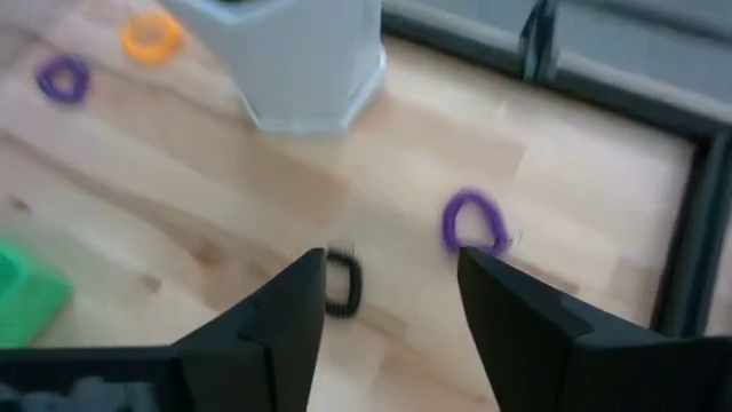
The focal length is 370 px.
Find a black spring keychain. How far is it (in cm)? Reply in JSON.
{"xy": [344, 310], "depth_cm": 26.5}
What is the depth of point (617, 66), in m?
0.301
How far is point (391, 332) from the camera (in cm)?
26.0
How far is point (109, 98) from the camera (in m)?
0.341
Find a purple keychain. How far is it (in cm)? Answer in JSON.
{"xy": [469, 195], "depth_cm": 28.7}
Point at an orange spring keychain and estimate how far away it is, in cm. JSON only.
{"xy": [153, 32], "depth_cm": 35.7}
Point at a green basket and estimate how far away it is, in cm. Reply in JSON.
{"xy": [37, 292], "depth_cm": 24.9}
